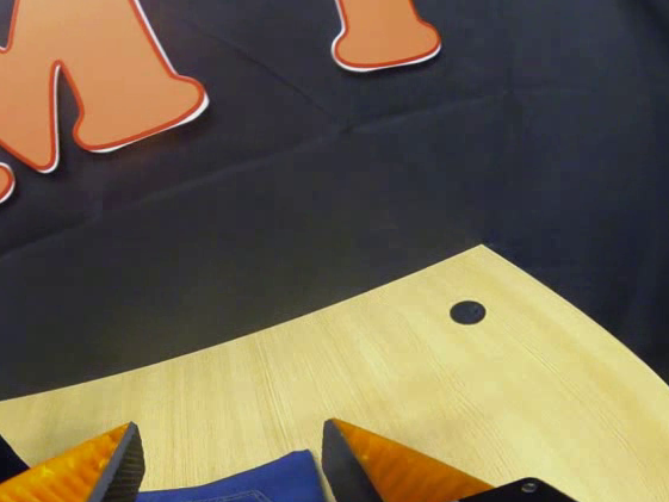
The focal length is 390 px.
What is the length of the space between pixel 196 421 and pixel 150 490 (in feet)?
0.406

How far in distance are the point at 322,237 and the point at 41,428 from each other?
0.556m

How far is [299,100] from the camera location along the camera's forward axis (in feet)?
1.235

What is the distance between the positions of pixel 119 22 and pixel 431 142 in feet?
1.277

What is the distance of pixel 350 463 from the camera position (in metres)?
0.115

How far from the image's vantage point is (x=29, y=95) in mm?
253

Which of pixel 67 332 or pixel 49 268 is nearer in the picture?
pixel 49 268

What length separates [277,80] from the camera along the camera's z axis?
13.97 inches

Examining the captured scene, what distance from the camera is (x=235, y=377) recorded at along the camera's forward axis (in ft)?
1.604

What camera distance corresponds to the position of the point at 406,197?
509mm

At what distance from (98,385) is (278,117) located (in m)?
0.534

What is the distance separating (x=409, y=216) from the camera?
1.747 ft

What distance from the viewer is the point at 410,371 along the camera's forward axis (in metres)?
0.451

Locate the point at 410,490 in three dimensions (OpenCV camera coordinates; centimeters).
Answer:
(2.9, 7.7, 9.1)

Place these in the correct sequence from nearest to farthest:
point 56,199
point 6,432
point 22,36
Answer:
1. point 22,36
2. point 56,199
3. point 6,432

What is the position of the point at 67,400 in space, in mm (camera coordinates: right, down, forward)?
(-421, 285, 469)

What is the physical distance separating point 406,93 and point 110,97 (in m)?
0.325

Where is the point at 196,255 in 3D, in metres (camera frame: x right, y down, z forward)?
(-0.166, 0.006, 0.439)

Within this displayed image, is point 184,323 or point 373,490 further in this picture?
point 184,323

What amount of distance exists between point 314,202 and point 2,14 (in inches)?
16.83

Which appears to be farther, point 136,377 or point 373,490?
point 136,377

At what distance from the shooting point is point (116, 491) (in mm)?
82

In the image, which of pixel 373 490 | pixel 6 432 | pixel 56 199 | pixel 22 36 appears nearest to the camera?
pixel 373 490
